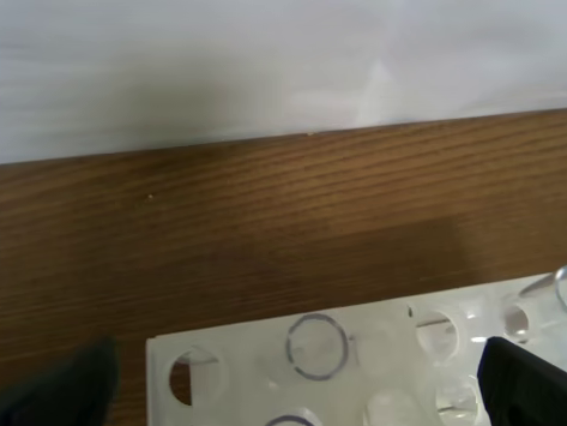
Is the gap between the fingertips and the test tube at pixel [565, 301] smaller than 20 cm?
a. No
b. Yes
b. Yes
